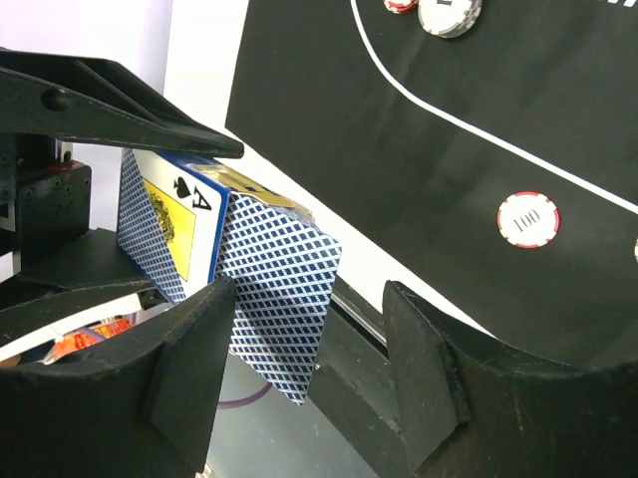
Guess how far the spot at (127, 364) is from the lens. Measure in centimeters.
Roughly 6.7 centimeters.
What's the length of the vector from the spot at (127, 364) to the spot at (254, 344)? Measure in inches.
roughly 3.3 inches
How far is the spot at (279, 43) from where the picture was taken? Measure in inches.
Its depth is about 16.1 inches.
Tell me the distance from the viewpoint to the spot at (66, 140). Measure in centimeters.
Somewhere near 14.7 centimeters.
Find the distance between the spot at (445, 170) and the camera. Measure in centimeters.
Roughly 31.0 centimeters.
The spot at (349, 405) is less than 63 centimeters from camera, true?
Yes.
